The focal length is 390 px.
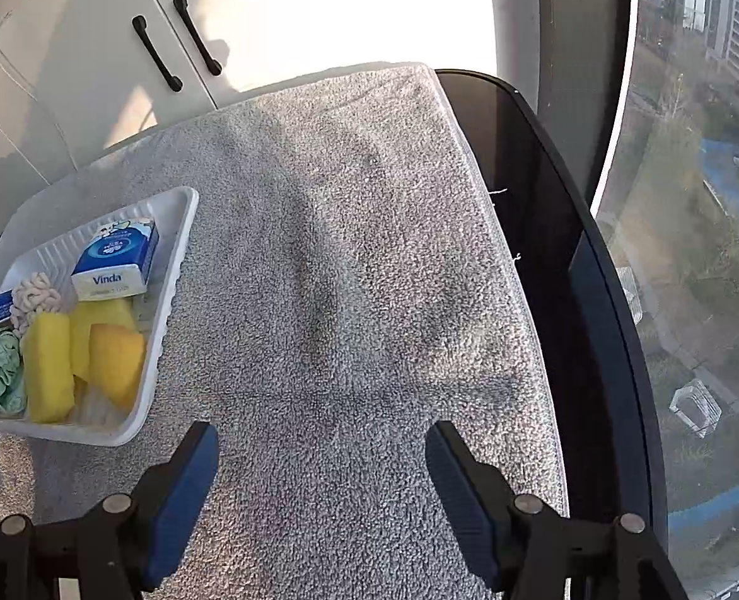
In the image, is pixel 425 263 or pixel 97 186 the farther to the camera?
pixel 97 186

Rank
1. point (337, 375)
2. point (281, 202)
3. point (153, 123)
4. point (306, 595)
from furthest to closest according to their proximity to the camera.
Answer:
point (153, 123) > point (281, 202) > point (337, 375) > point (306, 595)

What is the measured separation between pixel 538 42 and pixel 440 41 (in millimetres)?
129

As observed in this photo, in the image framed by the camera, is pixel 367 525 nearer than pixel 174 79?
Yes

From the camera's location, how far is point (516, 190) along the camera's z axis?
25.3 centimetres

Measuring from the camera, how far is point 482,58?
438mm

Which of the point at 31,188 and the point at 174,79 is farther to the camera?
the point at 31,188

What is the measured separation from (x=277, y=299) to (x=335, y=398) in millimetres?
74

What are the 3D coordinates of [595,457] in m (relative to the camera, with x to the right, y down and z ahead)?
(0.114, 0.074, 0.156)

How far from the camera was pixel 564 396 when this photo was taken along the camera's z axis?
176mm

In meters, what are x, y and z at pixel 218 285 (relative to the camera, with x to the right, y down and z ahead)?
(-0.100, -0.011, 0.245)

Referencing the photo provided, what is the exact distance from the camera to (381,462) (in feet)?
0.555

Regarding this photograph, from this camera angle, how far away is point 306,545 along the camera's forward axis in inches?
5.98

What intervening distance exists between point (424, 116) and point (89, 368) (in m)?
0.323

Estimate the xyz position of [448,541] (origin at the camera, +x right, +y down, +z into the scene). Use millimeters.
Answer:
(38, 105, 145)

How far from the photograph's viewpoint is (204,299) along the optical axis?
241 millimetres

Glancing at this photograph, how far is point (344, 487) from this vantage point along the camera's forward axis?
0.165 m

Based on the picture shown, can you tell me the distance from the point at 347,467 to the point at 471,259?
13.3 cm

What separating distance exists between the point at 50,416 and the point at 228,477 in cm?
13.7

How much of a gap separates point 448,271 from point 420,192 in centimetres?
6.9

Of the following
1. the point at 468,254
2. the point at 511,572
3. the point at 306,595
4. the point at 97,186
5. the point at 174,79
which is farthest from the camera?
the point at 174,79

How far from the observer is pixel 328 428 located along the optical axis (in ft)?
0.595

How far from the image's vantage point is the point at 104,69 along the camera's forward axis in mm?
375
